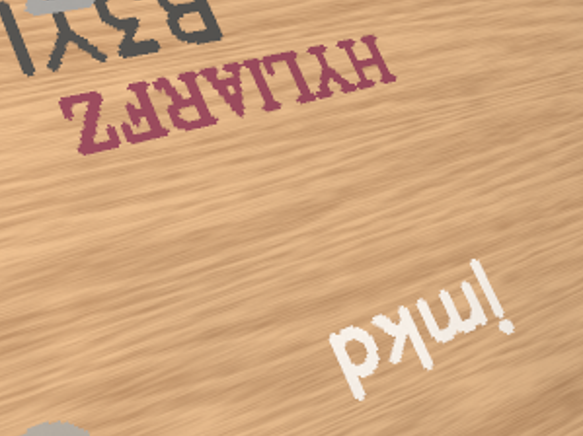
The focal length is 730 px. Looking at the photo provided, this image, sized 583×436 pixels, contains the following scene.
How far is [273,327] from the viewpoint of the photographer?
0.168 metres

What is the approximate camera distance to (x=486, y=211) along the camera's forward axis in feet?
0.690

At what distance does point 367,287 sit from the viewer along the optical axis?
0.184 meters

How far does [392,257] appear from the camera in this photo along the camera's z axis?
19.0 centimetres

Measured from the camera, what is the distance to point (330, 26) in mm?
211

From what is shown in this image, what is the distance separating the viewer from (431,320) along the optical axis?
7.42 inches

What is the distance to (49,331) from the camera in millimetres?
144

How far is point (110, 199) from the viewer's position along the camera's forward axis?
16.2cm

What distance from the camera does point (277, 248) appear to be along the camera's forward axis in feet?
0.579
